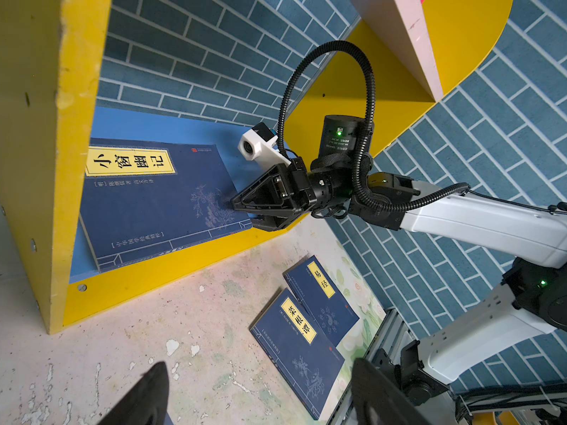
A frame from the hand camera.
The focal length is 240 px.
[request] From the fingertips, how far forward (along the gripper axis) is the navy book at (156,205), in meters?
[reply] 0.176 meters.
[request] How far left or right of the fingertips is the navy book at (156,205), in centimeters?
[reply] Left by 10.6 centimeters.
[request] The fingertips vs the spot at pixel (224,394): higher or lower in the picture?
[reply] Higher.
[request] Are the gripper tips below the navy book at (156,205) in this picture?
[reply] Yes.
